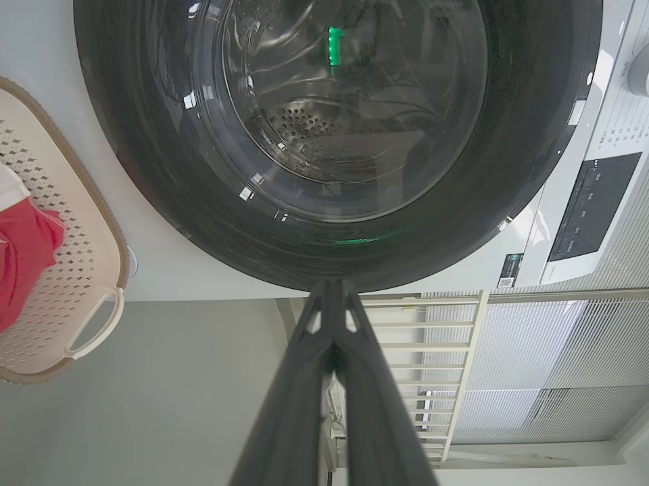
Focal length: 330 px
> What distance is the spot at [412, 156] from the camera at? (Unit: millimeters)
377 millimeters
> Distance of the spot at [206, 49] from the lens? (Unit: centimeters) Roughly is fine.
35 centimeters
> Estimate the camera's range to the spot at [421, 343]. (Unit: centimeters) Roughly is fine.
162 centimeters
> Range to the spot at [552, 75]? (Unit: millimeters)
282 millimeters
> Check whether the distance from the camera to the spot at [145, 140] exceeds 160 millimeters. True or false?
true
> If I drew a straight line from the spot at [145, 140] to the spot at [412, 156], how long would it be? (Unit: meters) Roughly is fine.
0.30 meters
